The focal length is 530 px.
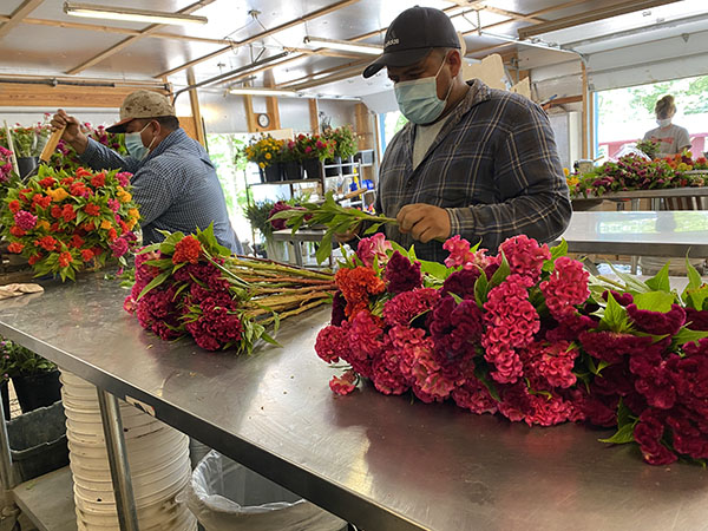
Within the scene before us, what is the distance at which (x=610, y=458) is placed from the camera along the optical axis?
2.23 ft

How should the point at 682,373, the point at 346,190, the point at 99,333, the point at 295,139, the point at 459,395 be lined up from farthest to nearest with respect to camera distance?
1. the point at 346,190
2. the point at 295,139
3. the point at 99,333
4. the point at 459,395
5. the point at 682,373

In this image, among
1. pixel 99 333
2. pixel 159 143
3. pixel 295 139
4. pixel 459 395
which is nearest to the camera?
pixel 459 395

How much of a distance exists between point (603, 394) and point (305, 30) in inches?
315

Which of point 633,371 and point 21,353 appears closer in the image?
point 633,371

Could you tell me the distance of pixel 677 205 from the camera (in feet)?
16.2

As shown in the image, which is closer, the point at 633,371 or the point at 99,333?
the point at 633,371

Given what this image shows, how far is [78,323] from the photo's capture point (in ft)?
5.29

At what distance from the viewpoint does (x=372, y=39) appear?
8.55 meters

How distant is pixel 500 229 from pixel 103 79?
9.98 metres

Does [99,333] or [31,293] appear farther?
[31,293]

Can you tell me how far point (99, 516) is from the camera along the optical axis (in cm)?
172

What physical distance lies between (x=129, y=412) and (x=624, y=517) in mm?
1419

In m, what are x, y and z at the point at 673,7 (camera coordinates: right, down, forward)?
(4.46, -3.61, 7.45)

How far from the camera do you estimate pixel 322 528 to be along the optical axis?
4.53 ft

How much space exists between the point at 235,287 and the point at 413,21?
95cm

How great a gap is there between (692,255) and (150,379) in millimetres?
2234

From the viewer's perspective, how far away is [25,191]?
2.12 m

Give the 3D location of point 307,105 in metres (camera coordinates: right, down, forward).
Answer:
(-1.14, -3.90, 12.98)

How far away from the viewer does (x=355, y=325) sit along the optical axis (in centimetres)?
91

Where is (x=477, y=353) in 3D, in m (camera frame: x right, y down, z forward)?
(0.18, 0.13, 0.77)

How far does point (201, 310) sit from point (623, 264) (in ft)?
17.8

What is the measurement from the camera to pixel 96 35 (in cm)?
718
